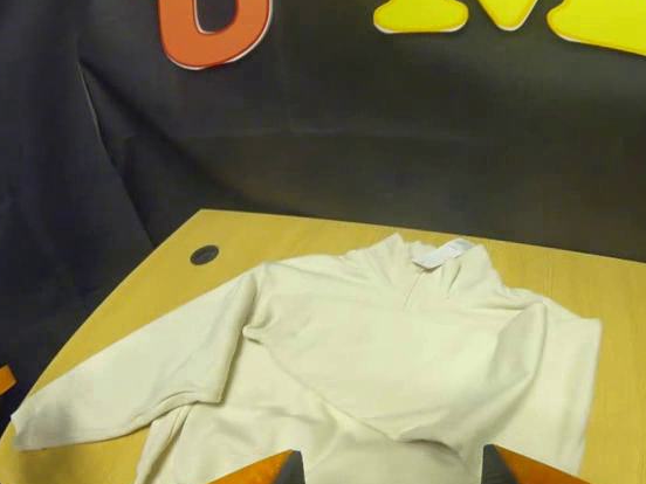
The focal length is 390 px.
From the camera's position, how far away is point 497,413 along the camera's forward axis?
0.266 meters

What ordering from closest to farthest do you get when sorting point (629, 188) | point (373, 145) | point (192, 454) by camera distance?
point (192, 454), point (629, 188), point (373, 145)

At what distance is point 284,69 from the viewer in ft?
1.705

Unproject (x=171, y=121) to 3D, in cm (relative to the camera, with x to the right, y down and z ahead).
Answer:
(-32.3, -28.9, 70.2)

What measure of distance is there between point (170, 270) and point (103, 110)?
1.811 ft

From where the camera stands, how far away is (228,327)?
45.6cm

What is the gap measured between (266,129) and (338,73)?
0.584 feet

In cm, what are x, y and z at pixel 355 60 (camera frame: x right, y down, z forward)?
(3.1, -28.8, 46.3)

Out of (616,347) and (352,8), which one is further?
(352,8)

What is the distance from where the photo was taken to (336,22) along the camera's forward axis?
0.440 metres

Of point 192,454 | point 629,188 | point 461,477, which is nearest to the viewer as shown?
point 461,477

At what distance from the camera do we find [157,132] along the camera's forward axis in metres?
0.740

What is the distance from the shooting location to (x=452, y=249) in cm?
51.9

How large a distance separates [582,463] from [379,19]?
0.617m

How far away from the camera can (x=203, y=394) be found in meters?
0.369

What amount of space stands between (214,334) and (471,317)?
1.052 ft

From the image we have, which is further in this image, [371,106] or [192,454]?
[371,106]

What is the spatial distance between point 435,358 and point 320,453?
0.169m

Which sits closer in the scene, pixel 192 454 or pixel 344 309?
pixel 192 454

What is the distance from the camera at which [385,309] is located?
0.446 metres

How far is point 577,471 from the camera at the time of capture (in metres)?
0.212

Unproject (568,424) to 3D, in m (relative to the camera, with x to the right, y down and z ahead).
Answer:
(0.225, 0.193, 0.255)

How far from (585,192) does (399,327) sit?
0.334 m
